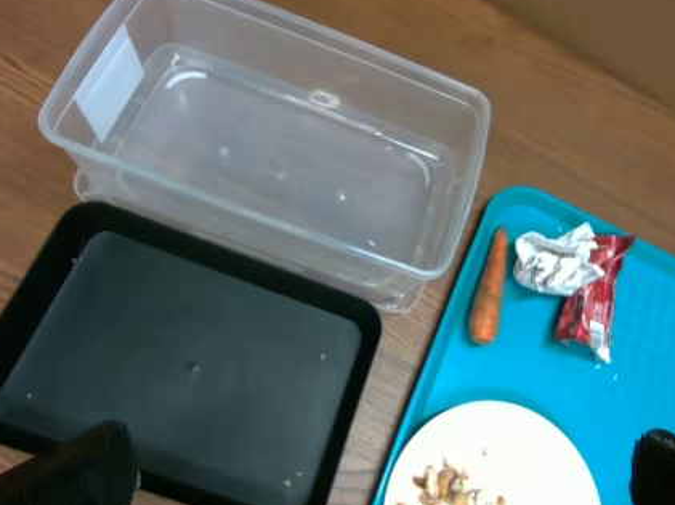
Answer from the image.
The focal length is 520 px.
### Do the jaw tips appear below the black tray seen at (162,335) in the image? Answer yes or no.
Yes.

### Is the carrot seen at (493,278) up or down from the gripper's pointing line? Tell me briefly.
You'd move down.

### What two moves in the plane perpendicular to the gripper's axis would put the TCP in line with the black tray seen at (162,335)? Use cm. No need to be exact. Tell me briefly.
It's 18 cm left and 17 cm down.

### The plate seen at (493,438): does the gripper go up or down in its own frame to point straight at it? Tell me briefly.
You'd move down.

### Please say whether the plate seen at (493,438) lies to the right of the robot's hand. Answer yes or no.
yes

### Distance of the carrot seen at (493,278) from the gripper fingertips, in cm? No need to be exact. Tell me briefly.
It's 41 cm.

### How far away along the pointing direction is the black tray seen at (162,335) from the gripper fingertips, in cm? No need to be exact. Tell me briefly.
The black tray seen at (162,335): 29 cm.

